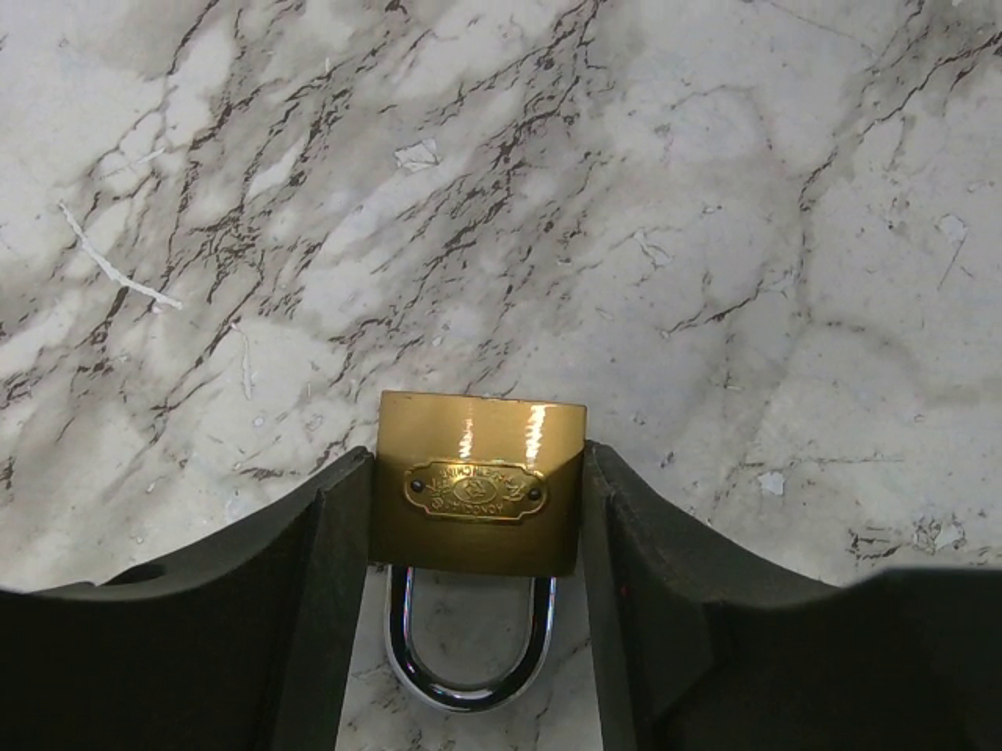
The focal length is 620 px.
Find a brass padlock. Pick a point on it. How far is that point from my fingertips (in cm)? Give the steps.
Where the fingertips would meet: pixel (476, 460), depth ≈ 14.9 cm
Brass padlock: pixel (478, 476), depth ≈ 13.4 cm
Forward = object depth - fingertip depth = 13.4 - 14.9 = -1.5 cm
Right of the fingertips ≈ 0.1 cm
Down from the fingertips ≈ 0.2 cm
Distance = sqrt(forward^2 + right^2 + down^2) = sqrt((-1.5)^2 + 0.1^2 + 0.2^2) = 1.5 cm
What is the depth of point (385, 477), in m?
0.14
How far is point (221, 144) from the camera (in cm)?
16.0
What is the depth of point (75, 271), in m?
0.16
